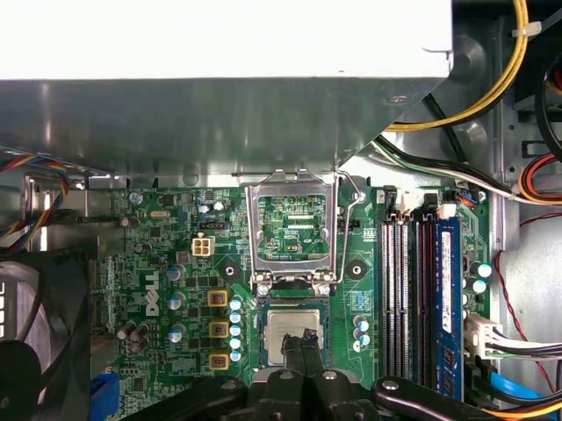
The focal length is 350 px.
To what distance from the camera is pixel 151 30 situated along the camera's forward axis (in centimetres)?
6.6

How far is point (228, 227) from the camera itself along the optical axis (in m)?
0.208

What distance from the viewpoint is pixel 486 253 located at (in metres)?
0.208

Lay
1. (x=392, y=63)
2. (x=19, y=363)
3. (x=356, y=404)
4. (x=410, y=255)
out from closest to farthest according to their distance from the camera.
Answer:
(x=392, y=63), (x=356, y=404), (x=19, y=363), (x=410, y=255)

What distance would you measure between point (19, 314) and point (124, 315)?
6.5 cm

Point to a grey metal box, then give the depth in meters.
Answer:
[220, 115], 0.091 meters

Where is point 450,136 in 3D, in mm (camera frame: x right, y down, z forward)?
(106, -49, 215)

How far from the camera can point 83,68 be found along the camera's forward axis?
6.6 cm

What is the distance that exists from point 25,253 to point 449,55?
14.5cm

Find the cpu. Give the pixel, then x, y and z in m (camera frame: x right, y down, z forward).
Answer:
(291,329), at (0.006, 0.067, 0.202)

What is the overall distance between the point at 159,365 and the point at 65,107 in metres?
0.171

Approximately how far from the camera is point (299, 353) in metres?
0.142

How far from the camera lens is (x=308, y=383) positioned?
0.112 m

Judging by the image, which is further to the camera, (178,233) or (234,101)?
(178,233)

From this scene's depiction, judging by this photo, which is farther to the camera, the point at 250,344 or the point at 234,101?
the point at 250,344

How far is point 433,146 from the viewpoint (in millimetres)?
219

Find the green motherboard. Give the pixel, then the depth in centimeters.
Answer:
(159,290), 20.8 centimeters

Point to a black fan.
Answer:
[35, 352]

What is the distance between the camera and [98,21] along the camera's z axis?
0.066m

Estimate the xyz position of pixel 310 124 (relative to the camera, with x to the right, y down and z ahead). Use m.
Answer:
(0.008, -0.026, 0.100)

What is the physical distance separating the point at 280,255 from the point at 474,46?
182 millimetres
